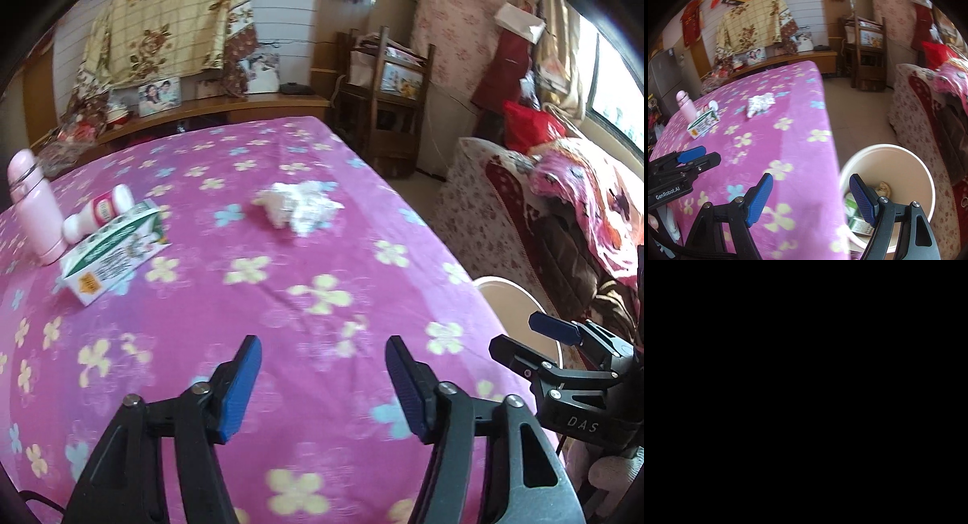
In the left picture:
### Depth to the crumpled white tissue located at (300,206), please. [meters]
about 0.248 meters

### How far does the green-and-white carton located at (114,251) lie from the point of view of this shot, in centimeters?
about 16.5 centimeters

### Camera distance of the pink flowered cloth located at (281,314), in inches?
about 7.5 inches

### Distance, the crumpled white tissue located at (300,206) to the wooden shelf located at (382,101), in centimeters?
about 120.6 centimeters

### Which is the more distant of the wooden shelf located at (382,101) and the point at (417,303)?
the wooden shelf located at (382,101)

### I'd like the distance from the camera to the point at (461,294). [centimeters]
about 22.7 centimeters

